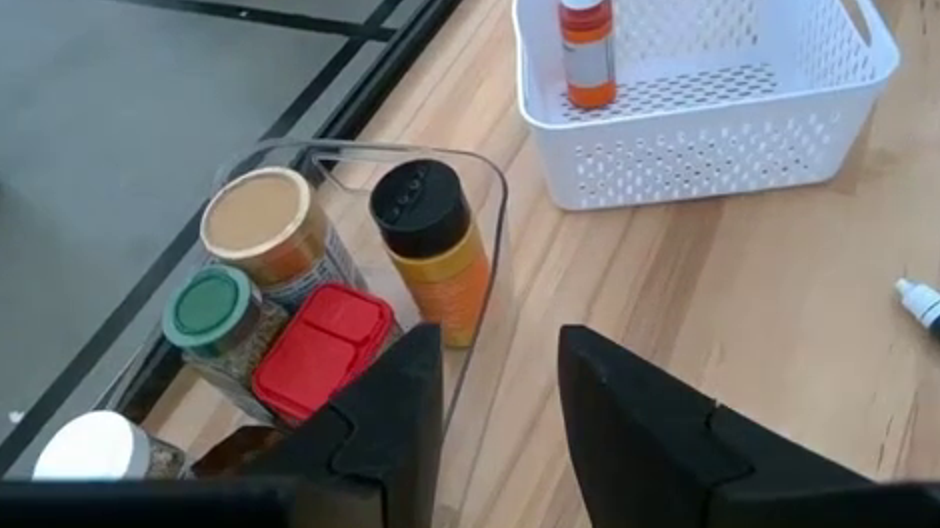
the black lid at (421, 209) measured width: 0.040 m
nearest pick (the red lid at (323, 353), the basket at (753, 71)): The red lid
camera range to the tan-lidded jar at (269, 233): 0.309 m
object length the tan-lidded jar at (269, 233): 0.071 m
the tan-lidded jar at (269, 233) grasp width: 0.049 m
